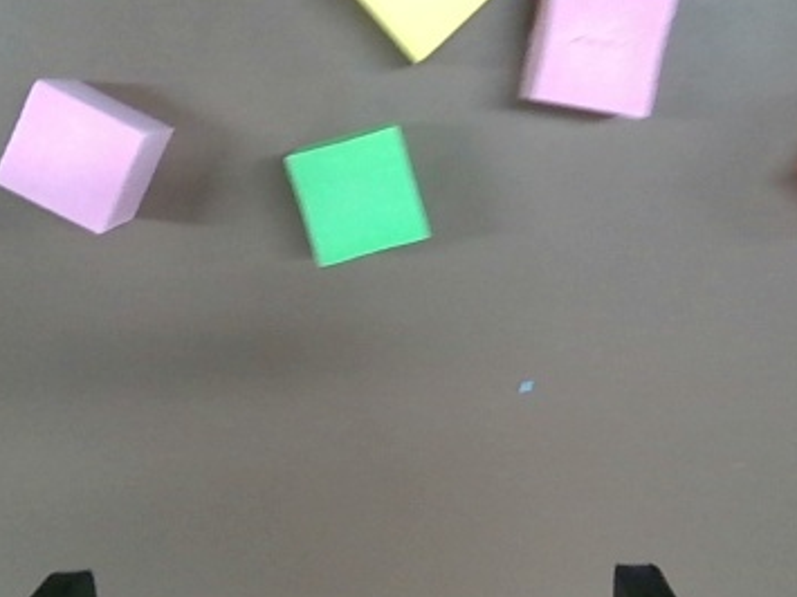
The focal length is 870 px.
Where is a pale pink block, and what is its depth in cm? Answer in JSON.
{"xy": [600, 32], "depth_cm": 43.2}
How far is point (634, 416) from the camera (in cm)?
53.8
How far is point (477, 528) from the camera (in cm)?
55.5
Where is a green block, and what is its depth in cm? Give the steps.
Pixel: (355, 185)
Opposite edges: (302, 210), (415, 179)
Span in the image = √((415 - 302)² + (210 - 179)²) = 117 px
Real span ≈ 6.0 cm
Depth = focal length × real span / span in the image = 870 × 6.0 / 117 = 44.6 cm
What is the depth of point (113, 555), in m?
0.56
